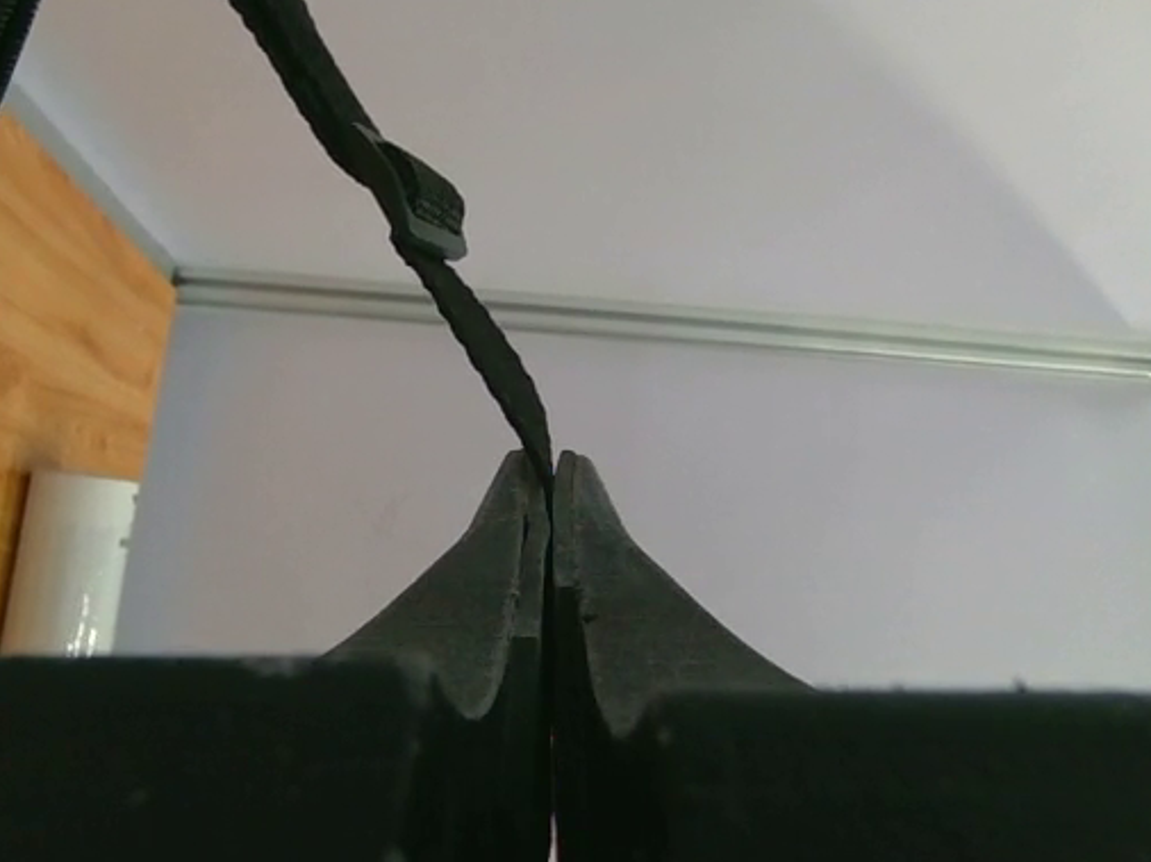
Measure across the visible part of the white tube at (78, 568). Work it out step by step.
Physical span ≈ 6.3 cm
Edges: (16, 558), (122, 575)
Span in the image = √((122 − 16)² + (575 − 558)²) = 107 px
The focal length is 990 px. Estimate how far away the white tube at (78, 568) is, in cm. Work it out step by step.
Depth = focal length × physical span / span in the image = 990 × 6.3 / 107 = 58.3 cm
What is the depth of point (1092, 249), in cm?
73.9
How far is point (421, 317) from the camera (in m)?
0.918
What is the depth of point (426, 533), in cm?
87.6
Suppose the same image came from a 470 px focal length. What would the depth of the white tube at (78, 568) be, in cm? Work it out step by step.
Depth = focal length × physical span / span in the image = 470 × 6.3 / 107 = 27.7 cm
